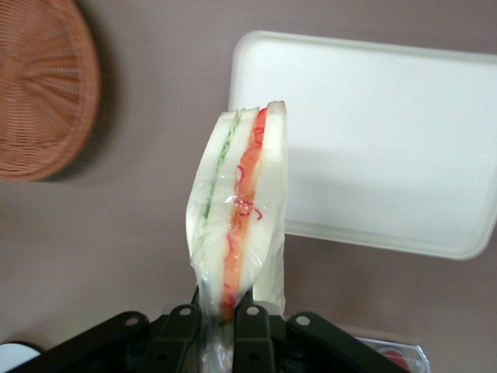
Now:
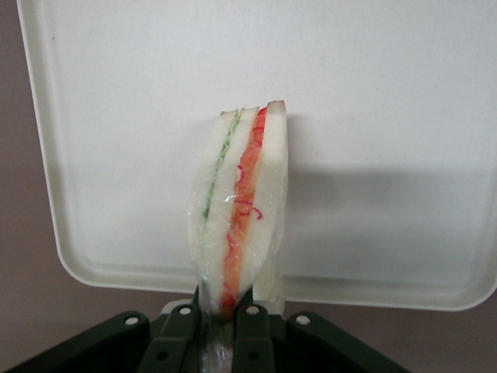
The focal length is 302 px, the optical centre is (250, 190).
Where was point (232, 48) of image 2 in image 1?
[350, 91]
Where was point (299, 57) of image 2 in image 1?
[389, 100]
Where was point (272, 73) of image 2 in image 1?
[371, 108]
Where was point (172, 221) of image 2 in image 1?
[292, 189]
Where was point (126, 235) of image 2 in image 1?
hidden
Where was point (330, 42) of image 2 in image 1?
[408, 94]
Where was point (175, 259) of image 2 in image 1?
[288, 213]
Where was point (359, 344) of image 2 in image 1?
on the gripper
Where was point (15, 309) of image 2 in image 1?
[172, 238]
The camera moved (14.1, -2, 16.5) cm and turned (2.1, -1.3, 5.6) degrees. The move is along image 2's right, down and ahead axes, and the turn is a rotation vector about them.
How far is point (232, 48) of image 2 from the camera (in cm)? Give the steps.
Match in image 1: (350, 91)
Lens distortion: small
With the camera's turn undone = (350, 91) rotated by (-2.1, 1.3, -5.6) degrees = (347, 93)
Disparity in x = 347 − 232 = 115 px
Pixels from centre = 347 − 250 = 97 px
Depth = (focal length × move right − pixels from centre × move ahead) ÷ disparity = (302 × 14.1 − 97 × 16.5) ÷ 115 = (4258.2 − 1600.5) ÷ 115 = 2657.7 ÷ 115 = 23.1 cm
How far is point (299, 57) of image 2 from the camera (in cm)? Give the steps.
Match in image 1: (389, 100)
Lens distortion: small
With the camera's turn undone = (389, 100) rotated by (-2.1, 1.3, -5.6) degrees = (387, 98)
Disparity in x = 387 − 299 = 88 px
Pixels from centre = 387 − 250 = 137 px
Depth = (focal length × move right − pixels from centre × move ahead) ÷ disparity = (302 × 14.1 − 137 × 16.5) ÷ 88 = (4258.2 − 2260.5) ÷ 88 = 1997.7 ÷ 88 = 22.7 cm
